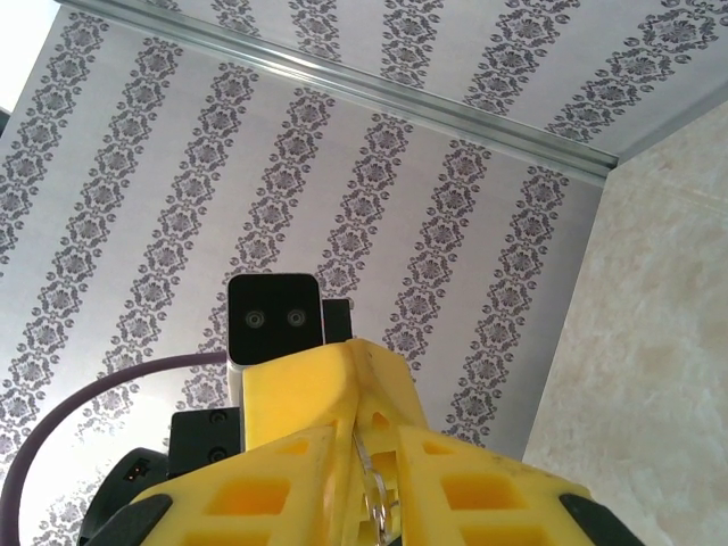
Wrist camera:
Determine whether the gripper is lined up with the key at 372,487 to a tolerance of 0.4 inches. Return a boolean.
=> false
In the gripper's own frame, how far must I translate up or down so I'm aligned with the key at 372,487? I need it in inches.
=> 0.9 inches down
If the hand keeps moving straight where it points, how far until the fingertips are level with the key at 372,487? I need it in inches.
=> 0.4 inches
